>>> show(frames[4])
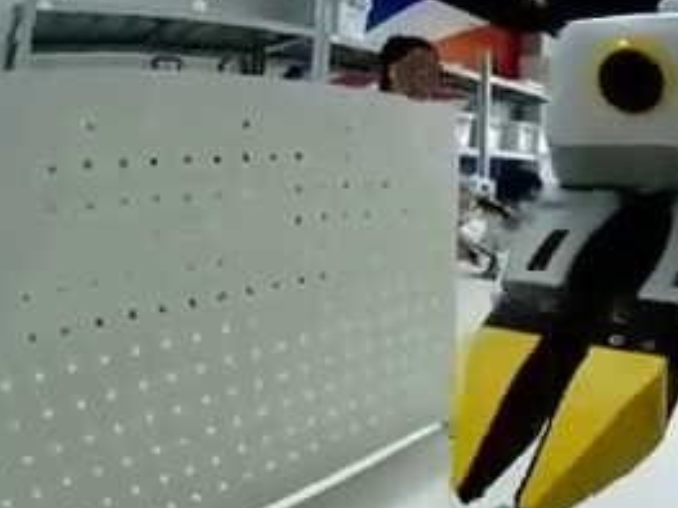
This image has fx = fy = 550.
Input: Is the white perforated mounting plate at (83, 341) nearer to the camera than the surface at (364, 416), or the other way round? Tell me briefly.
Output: Closer: the white perforated mounting plate at (83, 341)
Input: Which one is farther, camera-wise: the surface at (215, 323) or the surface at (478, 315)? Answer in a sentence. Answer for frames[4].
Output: That would be the surface at (478, 315).
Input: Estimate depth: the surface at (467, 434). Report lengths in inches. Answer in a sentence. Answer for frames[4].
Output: The camera is 5 inches from the surface at (467, 434).
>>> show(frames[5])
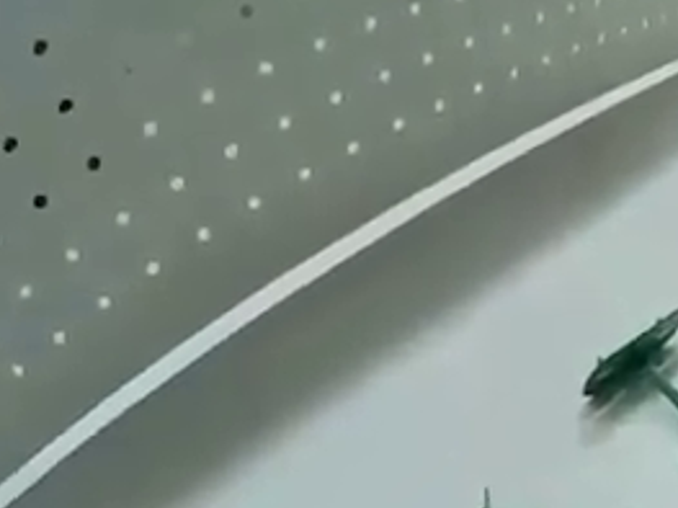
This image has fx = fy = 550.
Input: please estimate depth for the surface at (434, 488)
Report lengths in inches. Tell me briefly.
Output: Estimated at 6 inches.
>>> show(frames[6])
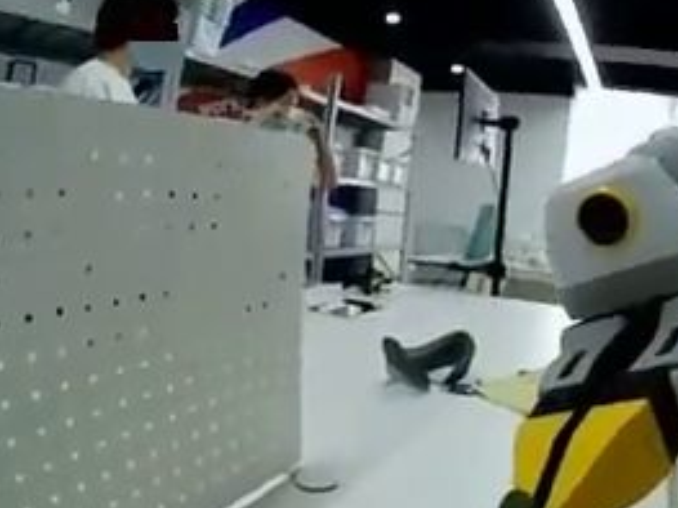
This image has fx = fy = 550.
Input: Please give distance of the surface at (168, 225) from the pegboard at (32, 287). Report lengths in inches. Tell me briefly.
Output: About 5 inches.
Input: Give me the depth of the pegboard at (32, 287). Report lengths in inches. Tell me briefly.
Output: Looks like 13 inches.
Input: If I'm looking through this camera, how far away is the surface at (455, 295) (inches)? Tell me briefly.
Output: 77 inches, roughly.
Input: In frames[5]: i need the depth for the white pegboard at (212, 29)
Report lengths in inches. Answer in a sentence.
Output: That's 8 inches.
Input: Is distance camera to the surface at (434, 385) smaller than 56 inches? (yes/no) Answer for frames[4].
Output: Yes
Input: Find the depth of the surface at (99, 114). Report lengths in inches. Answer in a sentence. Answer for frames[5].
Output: The camera is 8 inches from the surface at (99, 114).
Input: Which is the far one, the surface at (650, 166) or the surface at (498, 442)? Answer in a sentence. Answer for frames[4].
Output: The surface at (650, 166) is farther.
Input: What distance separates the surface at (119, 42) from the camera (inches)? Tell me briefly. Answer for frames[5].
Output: Maybe 7 inches.
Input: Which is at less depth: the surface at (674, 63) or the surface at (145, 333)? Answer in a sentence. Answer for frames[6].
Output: I'd say the surface at (145, 333).
